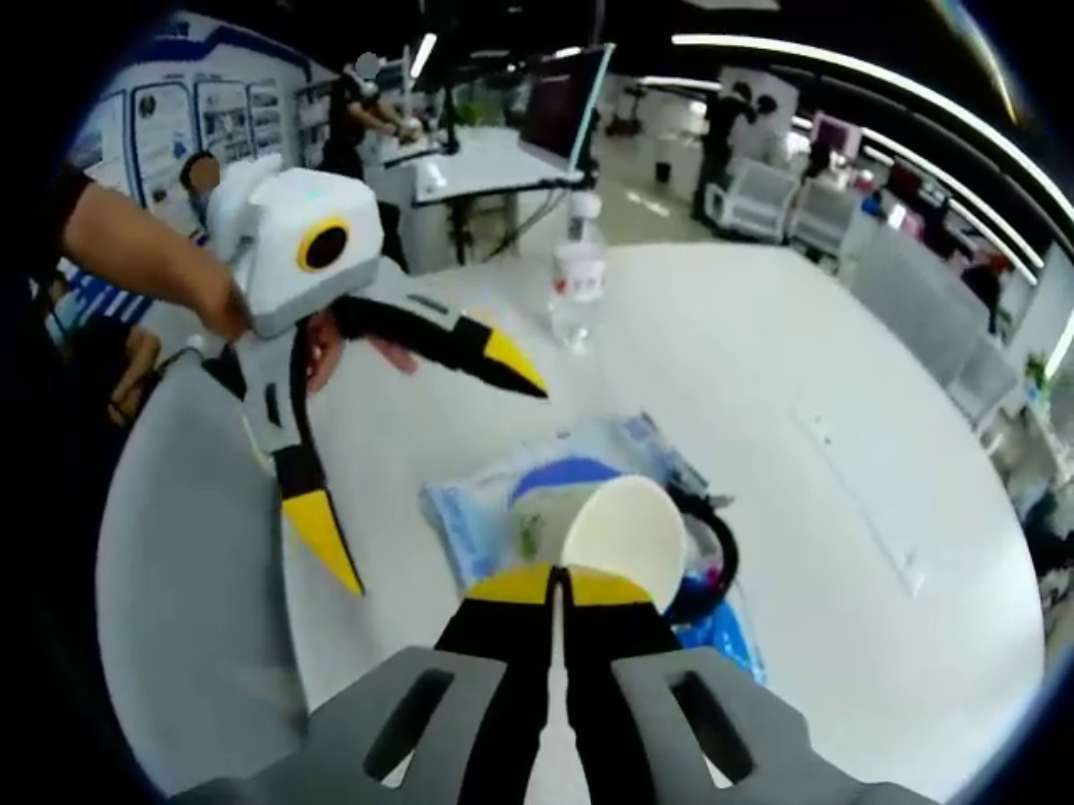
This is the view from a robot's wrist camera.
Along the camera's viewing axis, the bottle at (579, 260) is 34.3 cm out.
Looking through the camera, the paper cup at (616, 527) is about 13.9 cm away.
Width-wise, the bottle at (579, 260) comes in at 5.5 cm.
